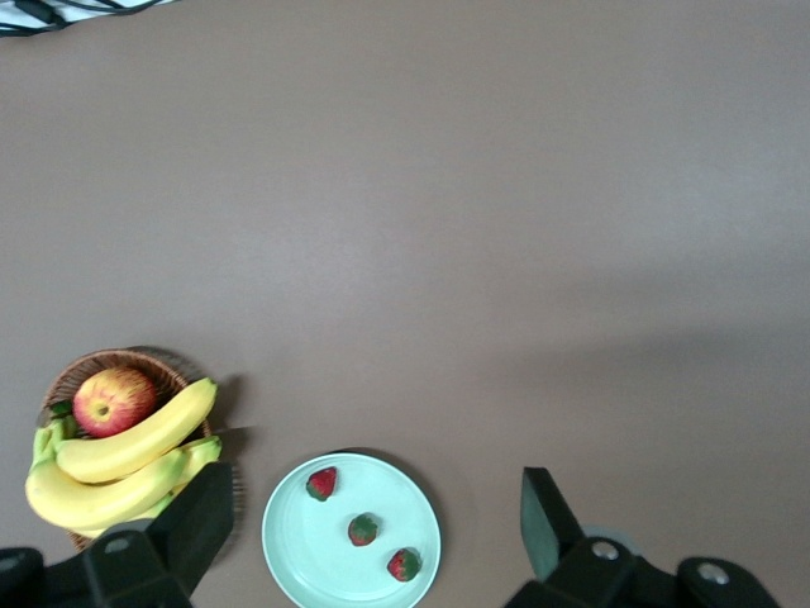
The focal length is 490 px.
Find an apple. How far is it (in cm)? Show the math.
Position in the image: (114, 399)
Edges: (100, 373), (127, 427)
Span in the image = √((127 − 100)² + (427 − 373)²) = 60 px
Real span ≈ 6.3 cm
Depth = focal length × real span / span in the image = 490 × 6.3 / 60 = 51.5 cm
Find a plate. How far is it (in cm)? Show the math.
Position in the image: (298, 531)
Edges: (262, 530), (439, 530)
Span in the image = 439 − 262 = 177 px
Real span ≈ 19.9 cm
Depth = focal length × real span / span in the image = 490 × 19.9 / 177 = 55.1 cm
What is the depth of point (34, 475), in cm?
49.7
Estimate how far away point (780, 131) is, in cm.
47.8
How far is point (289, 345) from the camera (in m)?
0.550
